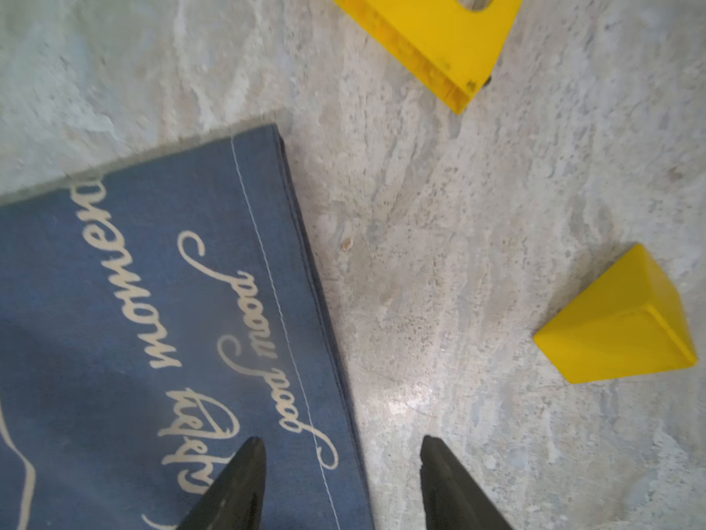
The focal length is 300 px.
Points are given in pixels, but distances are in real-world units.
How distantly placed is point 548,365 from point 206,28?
7.94 inches

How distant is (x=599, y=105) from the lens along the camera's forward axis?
5.01 inches

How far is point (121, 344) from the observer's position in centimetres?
13.4

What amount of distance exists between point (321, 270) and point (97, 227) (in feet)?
0.31

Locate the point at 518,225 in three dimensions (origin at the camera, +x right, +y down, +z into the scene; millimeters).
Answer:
(72, -16, 131)

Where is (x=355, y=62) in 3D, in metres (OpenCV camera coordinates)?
(0.001, -0.078, 0.125)

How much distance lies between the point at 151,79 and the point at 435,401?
0.18m

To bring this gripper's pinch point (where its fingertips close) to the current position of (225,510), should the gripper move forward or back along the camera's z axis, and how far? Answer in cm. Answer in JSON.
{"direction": "back", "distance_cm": 3.2}

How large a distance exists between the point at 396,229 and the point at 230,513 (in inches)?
4.15

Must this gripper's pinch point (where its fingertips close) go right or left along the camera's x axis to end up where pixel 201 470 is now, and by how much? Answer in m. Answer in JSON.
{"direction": "left", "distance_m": 0.072}

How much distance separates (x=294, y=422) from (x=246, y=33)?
0.16 metres

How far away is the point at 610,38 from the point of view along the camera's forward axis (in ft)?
0.41

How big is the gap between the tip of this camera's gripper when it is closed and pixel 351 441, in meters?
0.05

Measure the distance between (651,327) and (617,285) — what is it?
0.02m

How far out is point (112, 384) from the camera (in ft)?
0.44

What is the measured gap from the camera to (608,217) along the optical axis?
0.430 feet

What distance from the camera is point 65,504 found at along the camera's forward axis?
0.14 metres

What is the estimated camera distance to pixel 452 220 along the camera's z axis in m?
0.13

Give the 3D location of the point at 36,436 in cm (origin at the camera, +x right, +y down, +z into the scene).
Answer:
(-14.3, 7.2, 12.8)

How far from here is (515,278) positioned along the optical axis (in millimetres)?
133

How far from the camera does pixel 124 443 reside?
0.441 ft

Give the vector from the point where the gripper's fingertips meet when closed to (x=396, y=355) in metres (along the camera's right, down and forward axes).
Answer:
(0.022, -0.014, 0.043)
